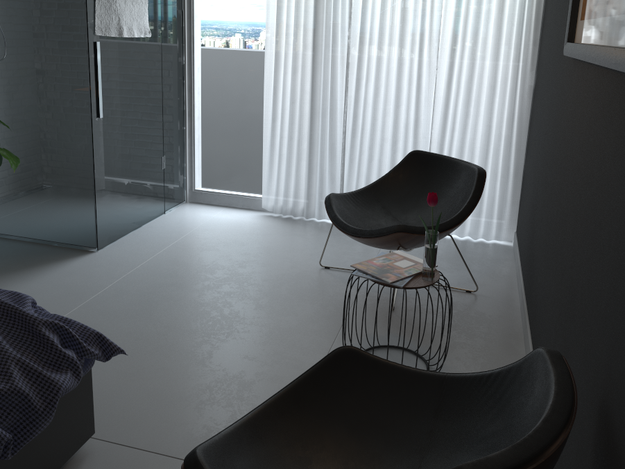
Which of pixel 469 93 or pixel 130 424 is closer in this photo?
pixel 130 424

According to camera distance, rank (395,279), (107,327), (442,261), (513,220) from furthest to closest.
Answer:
(513,220) > (442,261) > (107,327) > (395,279)

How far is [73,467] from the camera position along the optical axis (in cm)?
204

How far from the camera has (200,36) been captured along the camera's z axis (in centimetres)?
452

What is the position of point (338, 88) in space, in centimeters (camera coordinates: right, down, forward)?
(19, -103, 426)

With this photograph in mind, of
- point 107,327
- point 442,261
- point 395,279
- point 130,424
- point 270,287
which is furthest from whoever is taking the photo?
point 442,261

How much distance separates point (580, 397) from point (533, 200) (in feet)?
5.92

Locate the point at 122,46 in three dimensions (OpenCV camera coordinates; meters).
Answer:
(-1.19, -1.17, 3.73)

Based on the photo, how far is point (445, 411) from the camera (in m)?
1.72

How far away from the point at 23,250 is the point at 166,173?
1.16 m

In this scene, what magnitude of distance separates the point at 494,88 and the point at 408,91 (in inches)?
22.3

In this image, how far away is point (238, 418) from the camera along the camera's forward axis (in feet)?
7.61

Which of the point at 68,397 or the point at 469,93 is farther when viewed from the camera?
the point at 469,93

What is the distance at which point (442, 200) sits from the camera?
141 inches

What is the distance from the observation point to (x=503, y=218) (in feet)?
13.8

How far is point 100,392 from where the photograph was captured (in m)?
2.43

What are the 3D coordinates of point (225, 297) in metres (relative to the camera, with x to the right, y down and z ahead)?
(-0.46, 0.33, 3.28)

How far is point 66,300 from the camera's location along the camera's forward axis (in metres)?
3.16

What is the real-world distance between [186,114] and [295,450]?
345 centimetres

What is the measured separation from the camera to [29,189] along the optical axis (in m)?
3.82

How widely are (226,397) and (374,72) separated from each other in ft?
8.38

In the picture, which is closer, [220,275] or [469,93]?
[220,275]

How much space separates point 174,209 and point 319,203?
44.3 inches
